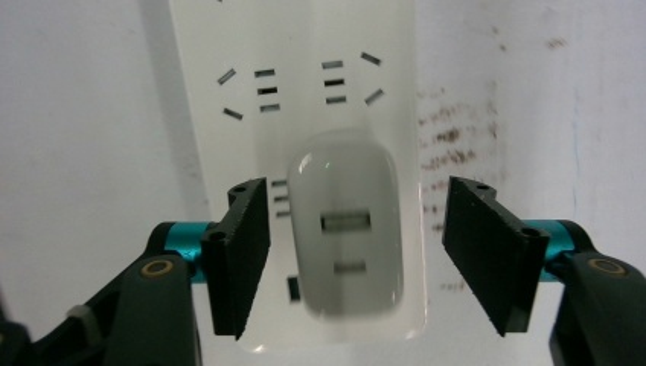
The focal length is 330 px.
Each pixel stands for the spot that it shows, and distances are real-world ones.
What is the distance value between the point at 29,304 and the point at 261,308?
0.443 feet

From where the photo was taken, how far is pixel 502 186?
160 mm

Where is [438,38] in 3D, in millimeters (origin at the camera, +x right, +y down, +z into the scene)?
(51, -64, 146)

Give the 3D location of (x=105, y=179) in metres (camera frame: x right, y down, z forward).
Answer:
(-0.106, -0.002, 0.161)

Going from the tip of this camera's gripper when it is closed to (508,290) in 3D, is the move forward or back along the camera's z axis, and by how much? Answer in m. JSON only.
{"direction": "back", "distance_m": 0.039}

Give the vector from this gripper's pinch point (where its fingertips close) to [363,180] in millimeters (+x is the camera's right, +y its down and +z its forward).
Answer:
(7, -7, 19)

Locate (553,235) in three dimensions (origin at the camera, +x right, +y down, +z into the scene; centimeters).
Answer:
(5.3, 1.2, 7.6)

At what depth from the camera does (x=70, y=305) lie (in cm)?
17.7

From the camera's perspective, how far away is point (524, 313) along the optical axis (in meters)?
0.072

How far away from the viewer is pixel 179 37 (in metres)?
0.121

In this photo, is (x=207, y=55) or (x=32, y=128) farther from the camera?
(x=32, y=128)

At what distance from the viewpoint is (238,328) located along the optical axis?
7.5 centimetres

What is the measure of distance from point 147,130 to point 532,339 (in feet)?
0.744

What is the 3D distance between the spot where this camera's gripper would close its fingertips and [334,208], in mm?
21

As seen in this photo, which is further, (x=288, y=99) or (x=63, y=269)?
(x=63, y=269)

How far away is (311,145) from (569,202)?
0.132m

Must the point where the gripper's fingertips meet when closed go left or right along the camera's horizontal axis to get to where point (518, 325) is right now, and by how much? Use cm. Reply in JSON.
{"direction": "right", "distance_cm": 3.5}

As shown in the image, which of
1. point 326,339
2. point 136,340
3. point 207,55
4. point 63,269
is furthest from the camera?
point 63,269

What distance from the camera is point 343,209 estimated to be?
133 mm

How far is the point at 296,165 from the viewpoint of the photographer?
0.130 metres

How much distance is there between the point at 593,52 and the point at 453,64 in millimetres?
62

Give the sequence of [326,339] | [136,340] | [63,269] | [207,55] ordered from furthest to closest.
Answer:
[63,269] → [326,339] → [207,55] → [136,340]

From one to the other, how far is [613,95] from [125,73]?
22.3 centimetres

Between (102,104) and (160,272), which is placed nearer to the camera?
(160,272)

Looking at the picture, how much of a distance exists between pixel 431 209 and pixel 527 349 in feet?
0.327

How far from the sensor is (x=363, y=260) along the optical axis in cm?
13.7

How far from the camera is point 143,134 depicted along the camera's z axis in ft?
0.512
